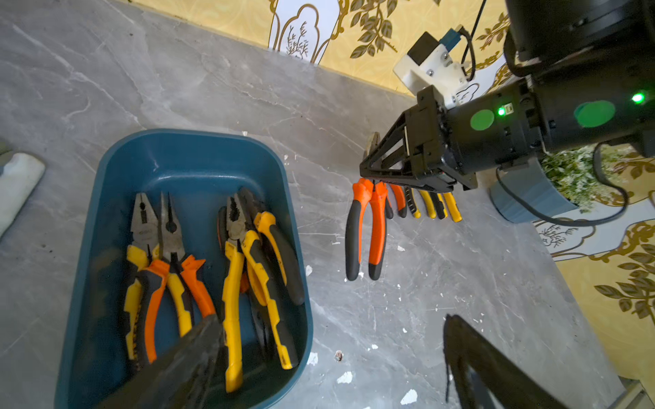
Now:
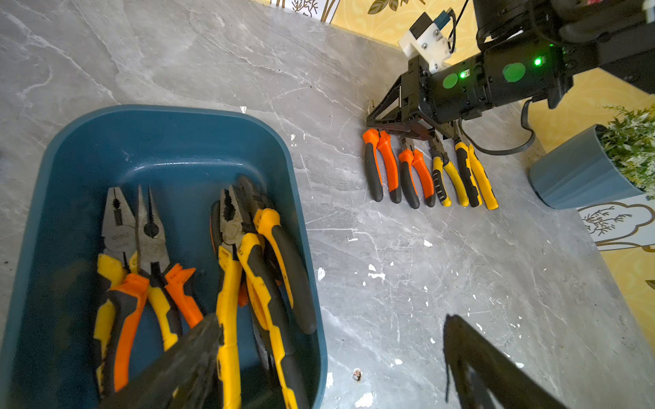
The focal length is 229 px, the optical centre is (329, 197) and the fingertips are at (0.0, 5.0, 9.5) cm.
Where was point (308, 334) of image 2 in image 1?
[298, 306]
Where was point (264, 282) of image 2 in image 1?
[263, 266]
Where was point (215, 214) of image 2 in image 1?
[222, 216]
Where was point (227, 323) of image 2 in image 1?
[231, 302]
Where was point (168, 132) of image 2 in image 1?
[186, 150]
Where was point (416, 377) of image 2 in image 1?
[390, 361]
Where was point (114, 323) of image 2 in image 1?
[143, 297]
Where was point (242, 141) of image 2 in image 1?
[244, 159]
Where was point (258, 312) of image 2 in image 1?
[258, 292]
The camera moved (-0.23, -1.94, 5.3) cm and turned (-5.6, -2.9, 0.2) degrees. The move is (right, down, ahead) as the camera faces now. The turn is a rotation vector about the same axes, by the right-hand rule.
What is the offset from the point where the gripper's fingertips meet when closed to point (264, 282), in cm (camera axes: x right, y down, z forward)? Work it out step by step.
Same point in image 1: (263, 266)
Lens distortion: small
With the camera's turn undone = (263, 266) rotated by (5.6, 2.9, -0.2) degrees = (277, 242)
Disparity in y = 242 - 282 = -40 px
Pixels from centre = 242 - 197 = 45 px
Depth = (focal length × move down - pixels from centre × move ahead) / disparity = (229 × (-1.94) - 45 × 5.3) / (-40) = (-444.26 - 238.5) / (-40) = -682.76 / (-40) = 17.1 cm
Right of the camera ≈ -4.9 cm
Down from the camera ≈ 5.9 cm
Offset = (right, down, depth) - fingertips = (-4.9, 5.9, 17.1) - (0.0, 5.0, 9.5) = (-4.9, 0.9, 7.6) cm
Would the fingertips close on that exact spot? no
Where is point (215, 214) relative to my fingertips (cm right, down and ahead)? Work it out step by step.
Same point in image 1: (222, 216)
Lens distortion: small
With the camera's turn undone = (222, 216) rotated by (5.6, 2.9, -0.2) degrees = (236, 194)
Disparity in x = 236 - 215 = 21 px
Pixels from centre = 236 - 329 = -93 px
Depth = (focal length × move right - pixels from centre × move ahead) / disparity = (229 × (-0.23) - (-93) × 5.3) / 21 = (-52.67 - (-492.9)) / 21 = 440.23 / 21 = 21.0 cm
Right of the camera ≈ -10.5 cm
Down from the camera ≈ 1.4 cm
Offset = (right, down, depth) - fingertips = (-10.5, 1.4, 21.0) - (0.0, 5.0, 9.5) = (-10.5, -3.6, 11.5) cm
Would the fingertips close on that exact spot? no
